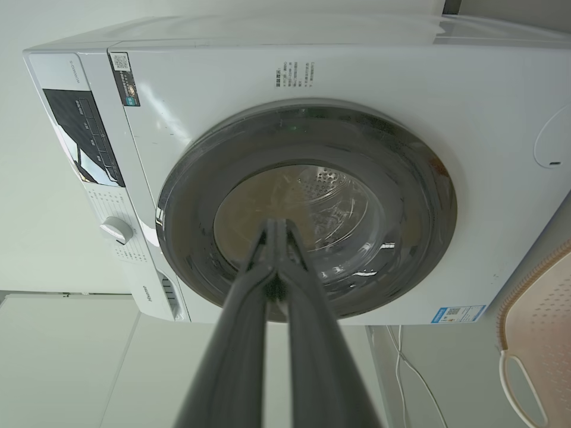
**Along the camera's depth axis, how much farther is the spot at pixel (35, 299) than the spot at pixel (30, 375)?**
0.331m

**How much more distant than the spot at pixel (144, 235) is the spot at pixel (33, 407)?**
0.525m

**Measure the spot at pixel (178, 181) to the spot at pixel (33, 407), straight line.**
1.324m

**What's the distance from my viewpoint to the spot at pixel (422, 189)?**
0.429m

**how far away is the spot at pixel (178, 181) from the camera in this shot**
0.402m

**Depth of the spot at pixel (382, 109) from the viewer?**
0.392m

